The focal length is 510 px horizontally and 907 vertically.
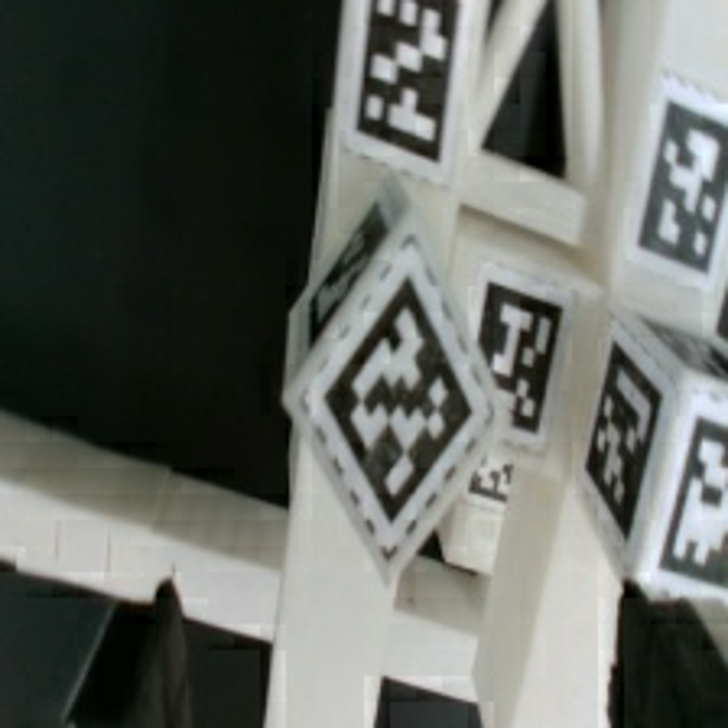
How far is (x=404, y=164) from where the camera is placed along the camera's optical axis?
0.383 feet

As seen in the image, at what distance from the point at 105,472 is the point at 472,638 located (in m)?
0.169

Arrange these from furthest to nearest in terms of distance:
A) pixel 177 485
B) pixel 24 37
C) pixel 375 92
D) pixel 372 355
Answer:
pixel 177 485, pixel 24 37, pixel 375 92, pixel 372 355

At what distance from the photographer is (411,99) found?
11.4 cm

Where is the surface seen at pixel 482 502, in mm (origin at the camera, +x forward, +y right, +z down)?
(216, 48, 34)

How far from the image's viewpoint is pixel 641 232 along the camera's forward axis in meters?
0.127

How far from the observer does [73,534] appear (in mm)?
205

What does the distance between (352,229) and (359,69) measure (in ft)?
0.065

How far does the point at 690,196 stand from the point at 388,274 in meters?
0.085

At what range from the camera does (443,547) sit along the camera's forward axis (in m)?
0.233

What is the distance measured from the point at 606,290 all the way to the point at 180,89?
0.162 meters

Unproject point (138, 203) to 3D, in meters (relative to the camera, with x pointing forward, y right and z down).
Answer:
(0.212, -0.095, -0.036)

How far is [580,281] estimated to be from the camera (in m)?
0.130

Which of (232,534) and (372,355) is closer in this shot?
(372,355)

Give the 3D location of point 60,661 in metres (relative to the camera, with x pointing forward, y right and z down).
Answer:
(0.250, -0.150, 0.083)

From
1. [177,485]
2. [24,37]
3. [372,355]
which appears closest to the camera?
[372,355]

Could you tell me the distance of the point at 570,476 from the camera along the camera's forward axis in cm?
13.9

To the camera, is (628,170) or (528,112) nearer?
(628,170)

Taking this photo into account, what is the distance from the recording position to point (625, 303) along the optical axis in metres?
0.130

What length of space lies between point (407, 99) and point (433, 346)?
1.52 inches

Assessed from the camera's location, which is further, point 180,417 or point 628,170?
point 180,417

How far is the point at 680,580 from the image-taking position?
0.363 feet

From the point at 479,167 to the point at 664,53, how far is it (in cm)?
4.4
